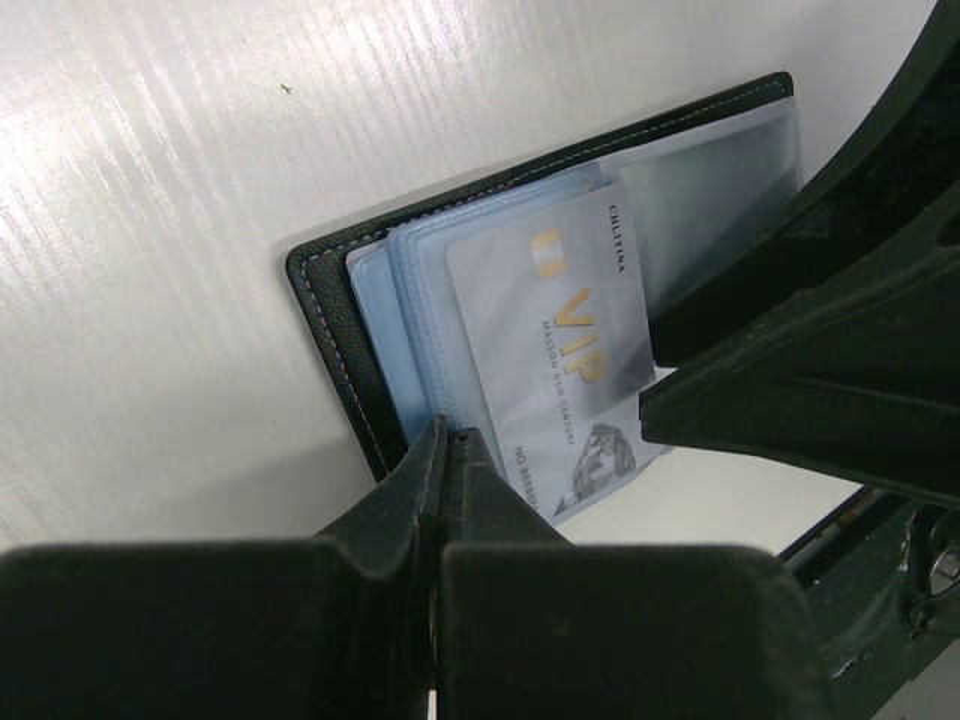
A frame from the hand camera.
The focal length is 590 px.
> Need the left-right offset of the card holder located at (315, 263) wrt the fingertips. Report lengths in centimeters.
left: 3.1cm
> 0.9cm forward along the gripper axis — would that still leave it short of the card holder?
yes
> The silver-grey VIP card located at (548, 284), left or right of the fingertips, and how much? Report lengths in centimeters.
right: 2.3cm
> Suppose you drive the end effector forward by 2cm. Would you still come up short of the silver-grey VIP card?
yes
